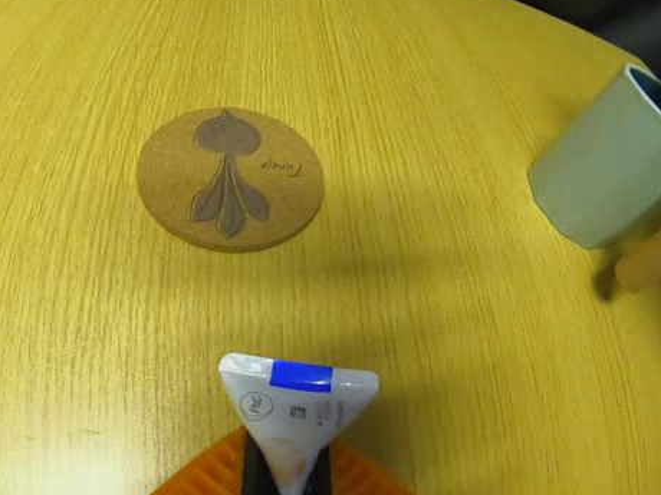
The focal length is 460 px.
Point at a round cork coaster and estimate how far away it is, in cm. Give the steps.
Position in the image: (227, 170)
Edge pixels: (138, 179), (321, 179)
Size in the image = 321 - 138 = 183 px
Real size ≈ 8.3 cm
Distance from the camera = focal length × real size / size in the image = 460 × 8.3 / 183 = 20.9 cm
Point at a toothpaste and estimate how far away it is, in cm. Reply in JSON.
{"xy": [298, 402], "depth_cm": 12.1}
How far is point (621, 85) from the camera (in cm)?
17.1
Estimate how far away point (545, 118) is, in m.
0.304
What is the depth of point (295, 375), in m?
0.122
